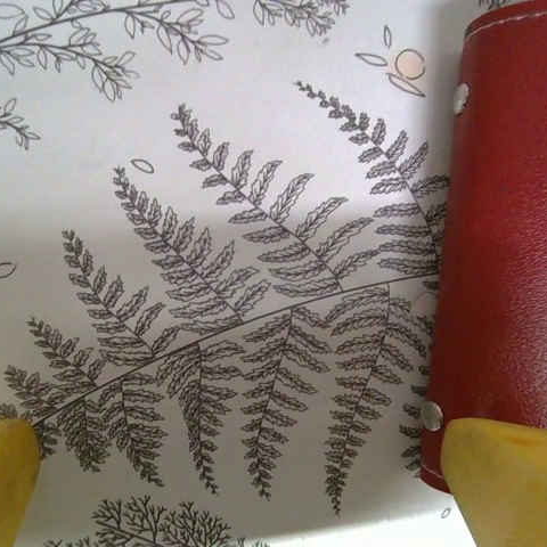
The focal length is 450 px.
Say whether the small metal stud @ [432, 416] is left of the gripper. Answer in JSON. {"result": false}
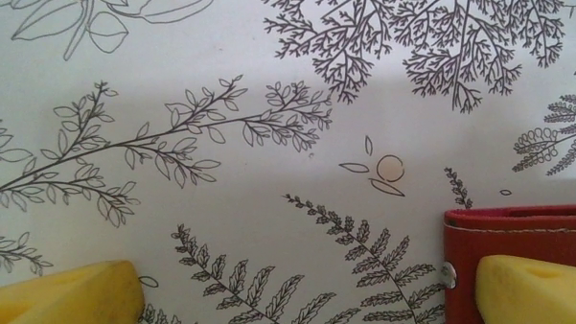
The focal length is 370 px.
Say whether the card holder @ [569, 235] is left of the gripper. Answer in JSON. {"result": false}
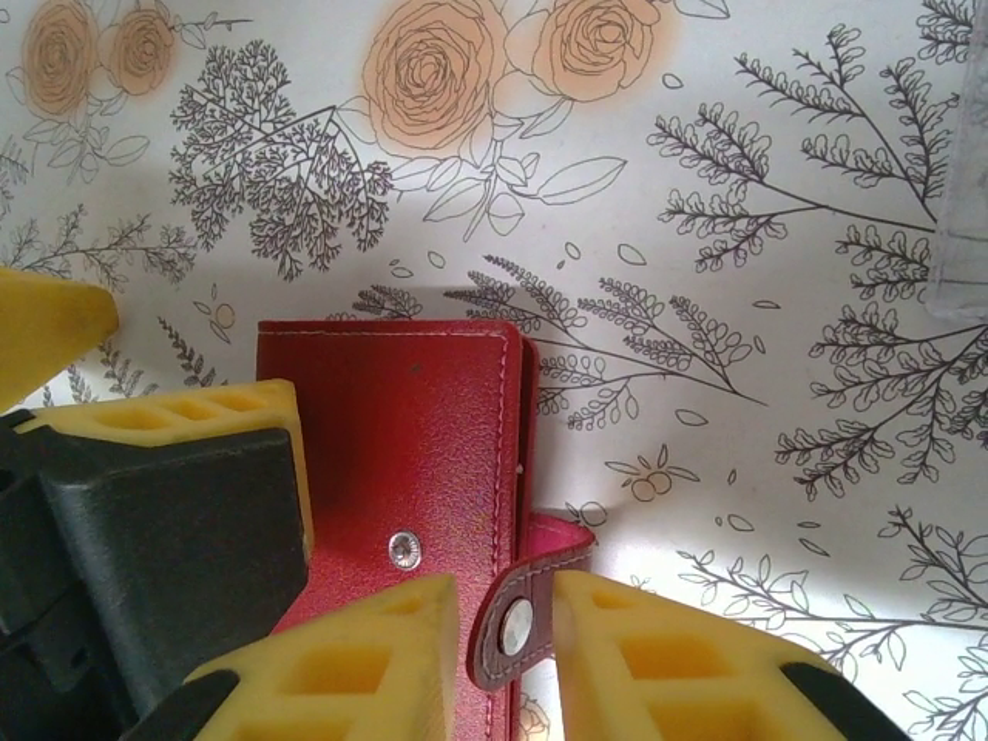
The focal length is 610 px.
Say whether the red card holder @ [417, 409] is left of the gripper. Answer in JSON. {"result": true}
